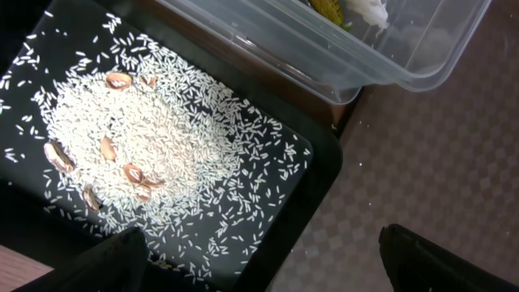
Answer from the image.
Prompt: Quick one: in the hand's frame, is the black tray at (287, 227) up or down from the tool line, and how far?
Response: 9.6 cm down

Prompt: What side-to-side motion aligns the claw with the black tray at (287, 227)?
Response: 2.4 cm right

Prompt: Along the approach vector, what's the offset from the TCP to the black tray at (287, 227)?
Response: 10.9 cm

